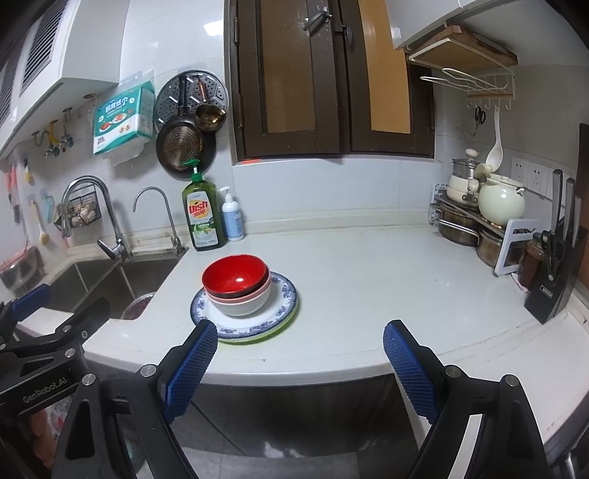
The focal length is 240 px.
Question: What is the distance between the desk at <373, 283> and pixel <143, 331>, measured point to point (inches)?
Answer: 20.0in

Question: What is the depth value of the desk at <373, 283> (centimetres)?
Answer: 49.8cm

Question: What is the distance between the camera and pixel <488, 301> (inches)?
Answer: 14.9in

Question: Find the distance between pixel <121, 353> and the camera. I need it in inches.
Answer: 12.9in

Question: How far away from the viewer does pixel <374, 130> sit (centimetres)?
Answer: 73.7cm

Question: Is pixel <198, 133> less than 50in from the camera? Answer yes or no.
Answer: Yes

